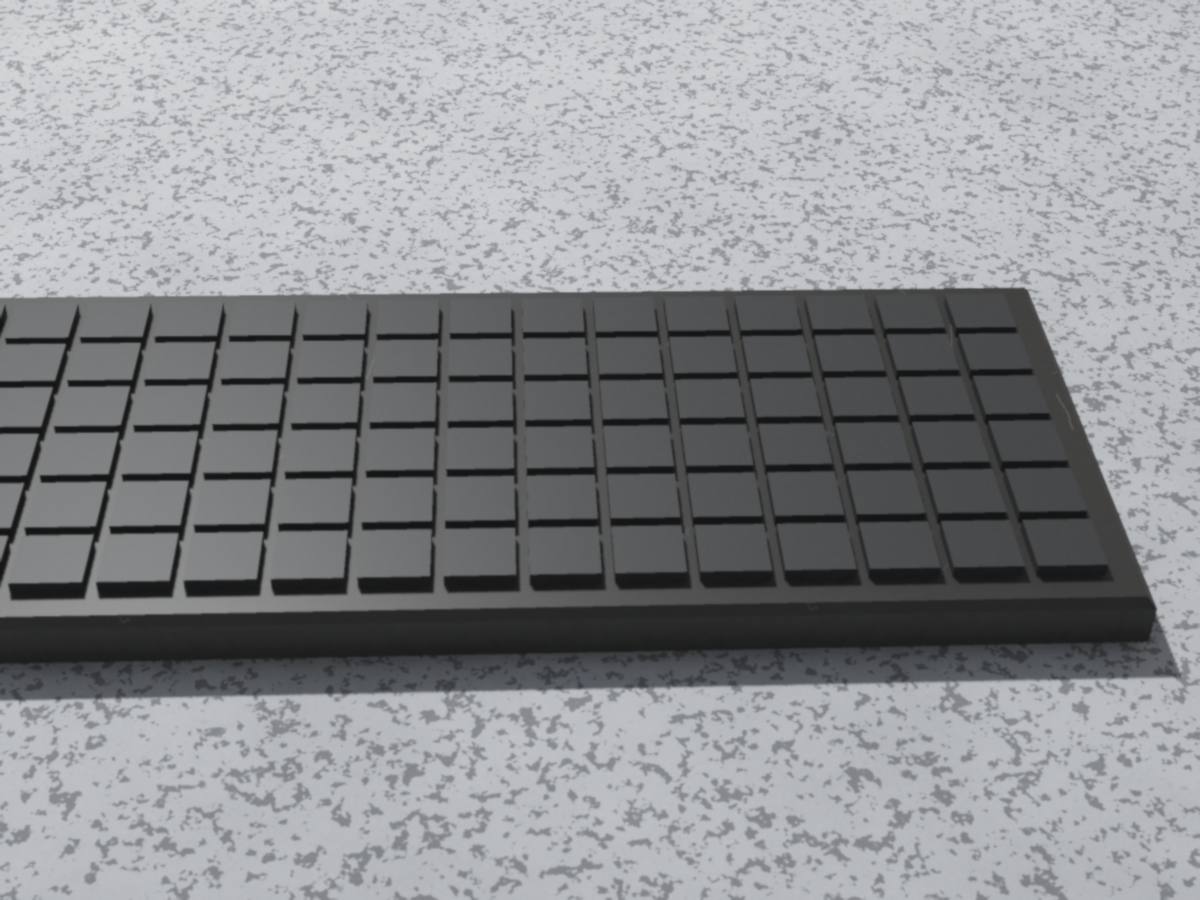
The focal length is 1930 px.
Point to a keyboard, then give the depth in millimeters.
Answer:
[547, 476], 455 millimeters

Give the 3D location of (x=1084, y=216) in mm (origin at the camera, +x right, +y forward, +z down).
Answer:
(147, 587, -71)

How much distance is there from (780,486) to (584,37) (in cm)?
27.6

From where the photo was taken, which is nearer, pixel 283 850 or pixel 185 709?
pixel 283 850

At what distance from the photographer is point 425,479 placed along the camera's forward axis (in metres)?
0.453

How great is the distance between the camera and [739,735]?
413mm

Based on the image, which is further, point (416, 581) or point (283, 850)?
point (416, 581)

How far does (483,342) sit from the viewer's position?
49.8cm

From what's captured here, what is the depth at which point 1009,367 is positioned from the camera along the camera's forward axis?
494 mm

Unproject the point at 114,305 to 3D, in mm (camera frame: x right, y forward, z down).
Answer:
(-128, 508, -38)

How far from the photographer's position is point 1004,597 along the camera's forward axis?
42.9cm

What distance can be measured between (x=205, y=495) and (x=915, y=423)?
0.564 feet

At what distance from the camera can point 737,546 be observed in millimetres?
436

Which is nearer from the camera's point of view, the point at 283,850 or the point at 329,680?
the point at 283,850

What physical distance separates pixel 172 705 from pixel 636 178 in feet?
0.830

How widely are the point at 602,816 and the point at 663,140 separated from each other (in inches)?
11.25

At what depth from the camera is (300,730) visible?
0.412 metres

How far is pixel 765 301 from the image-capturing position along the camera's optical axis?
51.6 cm
